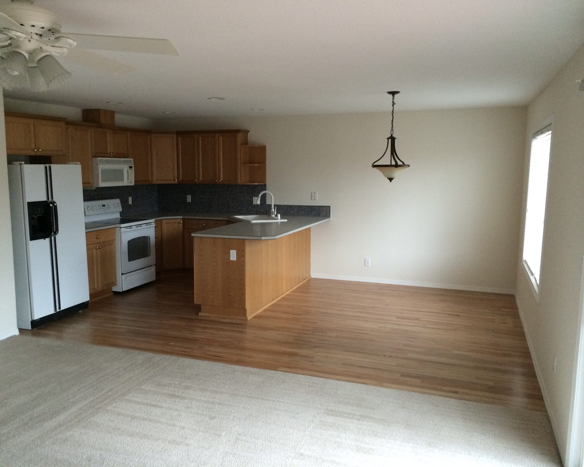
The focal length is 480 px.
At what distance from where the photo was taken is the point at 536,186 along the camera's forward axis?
4.88 metres

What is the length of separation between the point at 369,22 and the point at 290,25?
0.40 metres

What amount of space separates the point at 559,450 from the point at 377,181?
13.8 ft

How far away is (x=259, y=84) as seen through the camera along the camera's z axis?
4.16 metres

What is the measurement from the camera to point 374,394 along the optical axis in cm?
327

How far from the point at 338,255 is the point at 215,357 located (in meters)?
3.14

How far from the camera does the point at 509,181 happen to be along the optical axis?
5.80 metres

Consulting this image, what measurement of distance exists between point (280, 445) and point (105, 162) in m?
4.47

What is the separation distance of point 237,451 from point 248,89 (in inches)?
122

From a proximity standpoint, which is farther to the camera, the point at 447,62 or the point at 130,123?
the point at 130,123

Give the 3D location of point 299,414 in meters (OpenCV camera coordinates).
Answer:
(0.05, 1.15, 3.02)

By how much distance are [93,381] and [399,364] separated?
2.31m

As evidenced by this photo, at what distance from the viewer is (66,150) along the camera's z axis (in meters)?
5.32

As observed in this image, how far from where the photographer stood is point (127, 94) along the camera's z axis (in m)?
4.77

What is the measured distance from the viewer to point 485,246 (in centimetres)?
597

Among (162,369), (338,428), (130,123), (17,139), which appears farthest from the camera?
(130,123)

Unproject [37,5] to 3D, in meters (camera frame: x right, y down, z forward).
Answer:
(-1.09, -0.98, 2.04)

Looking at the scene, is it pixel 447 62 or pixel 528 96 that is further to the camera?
pixel 528 96

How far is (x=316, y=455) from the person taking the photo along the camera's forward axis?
2.60m

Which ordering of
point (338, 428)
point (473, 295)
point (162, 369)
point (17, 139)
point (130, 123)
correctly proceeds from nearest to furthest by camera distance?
point (338, 428) → point (162, 369) → point (17, 139) → point (473, 295) → point (130, 123)

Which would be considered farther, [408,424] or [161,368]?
[161,368]

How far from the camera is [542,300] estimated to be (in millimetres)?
3615

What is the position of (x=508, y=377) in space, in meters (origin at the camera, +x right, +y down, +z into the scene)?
(1.61, 1.07, 3.55)
